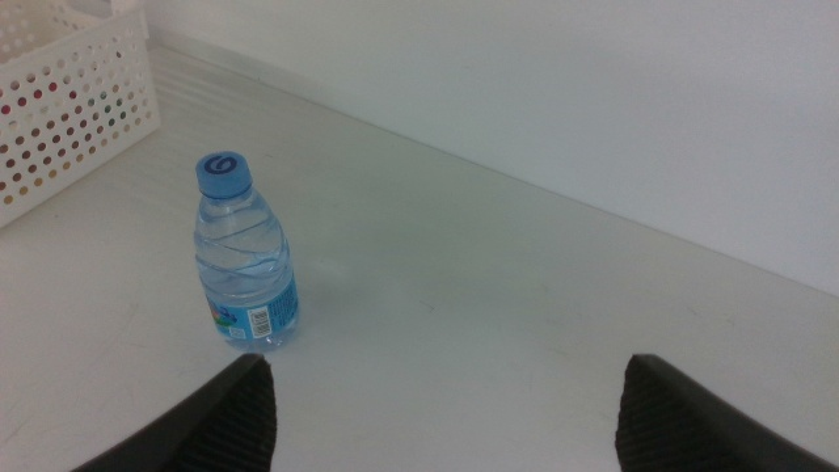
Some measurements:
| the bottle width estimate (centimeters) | 6.2 |
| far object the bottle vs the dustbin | dustbin |
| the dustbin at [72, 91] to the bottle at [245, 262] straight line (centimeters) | 29.8 |
